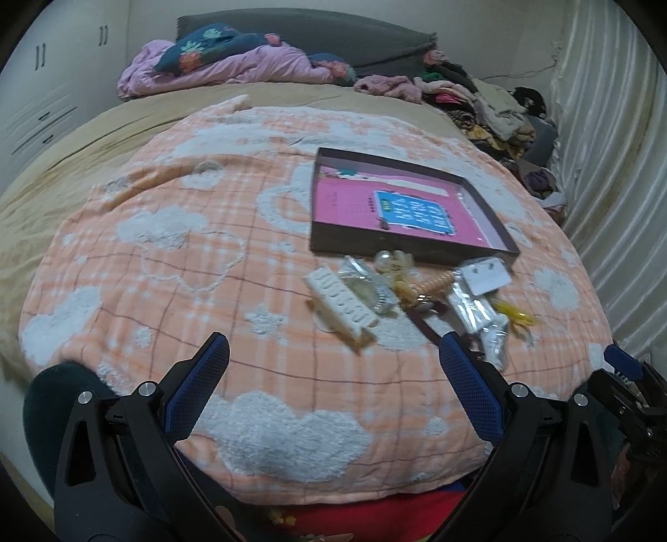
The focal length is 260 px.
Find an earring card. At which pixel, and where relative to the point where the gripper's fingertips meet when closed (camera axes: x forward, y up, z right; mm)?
[486, 273], offset (137, 25, 183)

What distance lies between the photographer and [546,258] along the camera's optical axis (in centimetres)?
38.3

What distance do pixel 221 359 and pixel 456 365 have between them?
0.10 m

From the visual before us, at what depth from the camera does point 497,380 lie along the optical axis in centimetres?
7.0

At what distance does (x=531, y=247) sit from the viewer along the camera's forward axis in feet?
1.31

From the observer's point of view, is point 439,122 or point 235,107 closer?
point 235,107

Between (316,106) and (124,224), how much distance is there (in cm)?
78.0

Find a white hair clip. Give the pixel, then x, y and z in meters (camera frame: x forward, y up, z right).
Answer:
(342, 302), at (0.219, -0.032, 0.008)

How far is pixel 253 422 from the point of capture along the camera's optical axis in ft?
0.56

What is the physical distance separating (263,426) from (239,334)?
0.277ft

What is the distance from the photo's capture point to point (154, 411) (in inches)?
2.19

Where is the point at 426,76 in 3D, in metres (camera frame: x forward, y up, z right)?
(1.443, 1.414, 0.701)

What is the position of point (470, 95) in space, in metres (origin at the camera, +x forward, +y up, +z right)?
(1.307, 1.187, 0.958)

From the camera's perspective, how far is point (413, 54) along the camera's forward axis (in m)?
1.47

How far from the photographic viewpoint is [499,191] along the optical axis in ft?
1.82

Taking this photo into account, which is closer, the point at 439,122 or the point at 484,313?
the point at 484,313

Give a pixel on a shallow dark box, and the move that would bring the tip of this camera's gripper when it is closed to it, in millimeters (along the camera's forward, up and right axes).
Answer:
(400,246), offset (158, 57, 78)

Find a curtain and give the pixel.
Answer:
(617, 167)

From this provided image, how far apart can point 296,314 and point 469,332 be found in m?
0.19

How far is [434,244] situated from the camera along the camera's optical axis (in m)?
0.28

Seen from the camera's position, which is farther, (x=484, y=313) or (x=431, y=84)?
(x=431, y=84)
